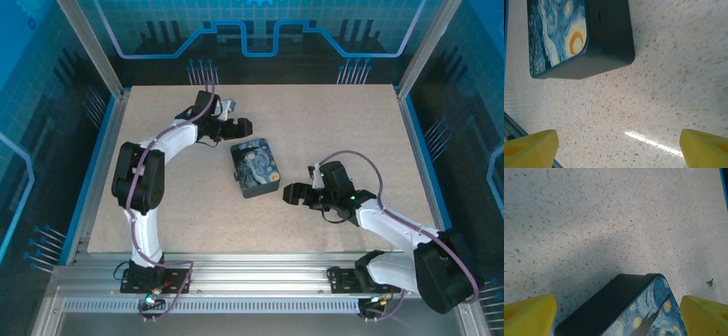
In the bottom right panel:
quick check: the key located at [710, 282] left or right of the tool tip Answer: right
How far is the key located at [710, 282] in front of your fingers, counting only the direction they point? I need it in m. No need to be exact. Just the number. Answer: 0.24
